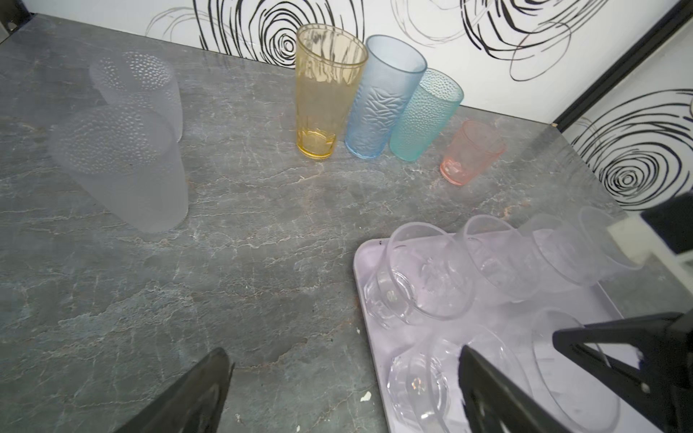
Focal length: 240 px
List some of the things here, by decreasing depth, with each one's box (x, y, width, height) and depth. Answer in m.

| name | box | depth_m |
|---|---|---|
| clear plastic cup | [440, 120, 66, 65] | 0.360 |
| light purple tray | [353, 239, 307, 194] | 0.356 |
| clear plastic cup | [89, 51, 94, 90] | 0.300 |
| blue cup | [345, 35, 82, 124] | 0.280 |
| yellow cup | [295, 24, 73, 135] | 0.253 |
| clear plastic cup | [387, 325, 145, 108] | 0.242 |
| clear plastic cup | [49, 105, 139, 127] | 0.240 |

